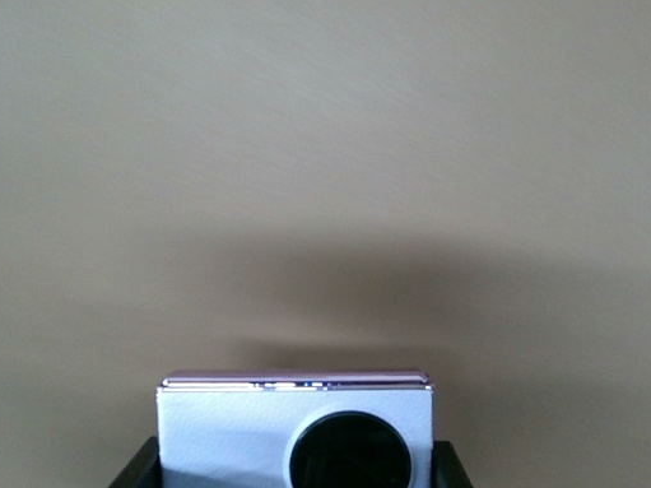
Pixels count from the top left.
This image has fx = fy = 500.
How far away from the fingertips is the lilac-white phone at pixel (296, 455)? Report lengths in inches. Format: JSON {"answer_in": 1.5}
